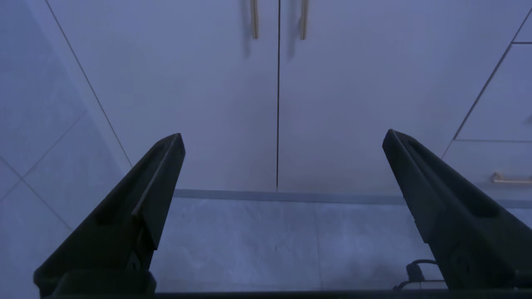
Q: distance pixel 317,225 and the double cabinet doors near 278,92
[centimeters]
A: ~44.2 cm.
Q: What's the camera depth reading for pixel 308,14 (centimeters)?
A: ~43.9 cm.
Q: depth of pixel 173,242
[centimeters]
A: ~75.4 cm.
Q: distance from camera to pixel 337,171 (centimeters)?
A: ~68.5 cm.
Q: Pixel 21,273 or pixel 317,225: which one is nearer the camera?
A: Pixel 21,273.
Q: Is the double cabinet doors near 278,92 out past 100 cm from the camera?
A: Nope.
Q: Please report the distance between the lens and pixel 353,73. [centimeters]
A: ~50.4 cm.
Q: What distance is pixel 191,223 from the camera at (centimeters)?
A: ~80.0 cm.
